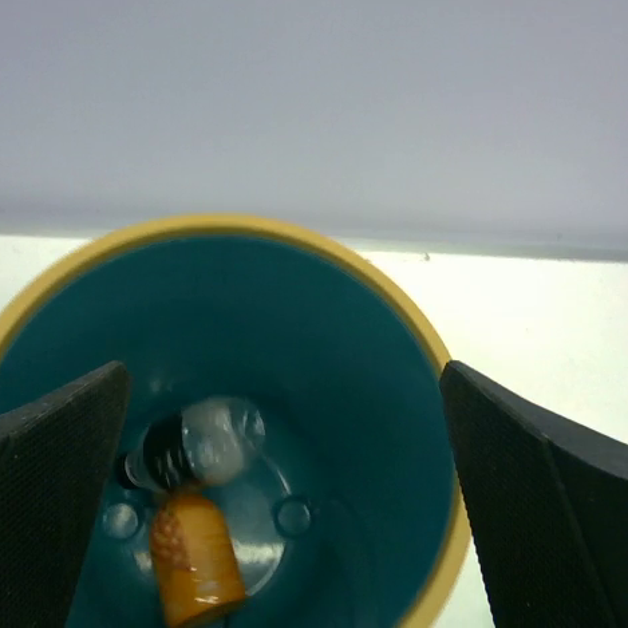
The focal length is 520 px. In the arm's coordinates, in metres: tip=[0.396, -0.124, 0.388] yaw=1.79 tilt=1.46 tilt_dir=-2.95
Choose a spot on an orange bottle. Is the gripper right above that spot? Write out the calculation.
Orange bottle: pixel (194, 559)
Spot straight below the gripper: (221, 562)
Error right in the picture: about -0.019 m
Error up in the picture: about 0.002 m
Picture right, in the arm's axes = (cos(yaw), sin(yaw)) = (cos(1.79), sin(1.79)) = (-0.217, 0.976)
Picture up, in the arm's axes = (-sin(yaw), cos(yaw)) = (-0.976, -0.217)
Move = error right * picture right + error up * picture up = -0.019 * (-0.217, 0.976) + 0.002 * (-0.976, -0.217) = (0.002, -0.019) m
Target = tip + move = (0.396, -0.124) + (0.002, -0.019) = (0.398, -0.143) m
Distance to move = sqrt(0.002^2 + (-0.019)^2) = 0.019 m
Lined up (within 0.02 m)? 0.019 < 0.02, so yes
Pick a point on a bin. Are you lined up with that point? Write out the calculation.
Bin: pixel (326, 387)
Spot straight below the gripper: (221, 562)
Error right in the picture: about 0.065 m
Error up in the picture: about 0.113 m
Picture right, in the arm's axes = (cos(yaw), sin(yaw)) = (cos(1.79), sin(1.79)) = (-0.217, 0.976)
Picture up, in the arm's axes = (-sin(yaw), cos(yaw)) = (-0.976, -0.217)
Move = error right * picture right + error up * picture up = 0.065 * (-0.217, 0.976) + 0.113 * (-0.976, -0.217) = (-0.124, 0.039) m
Target = tip + move = (0.396, -0.124) + (-0.124, 0.039) = (0.272, -0.085) m
Distance to move = sqrt((-0.124)^2 + 0.039^2) = 0.130 m
Lined up (within 0.02 m)? 0.130 >= 0.02, so no
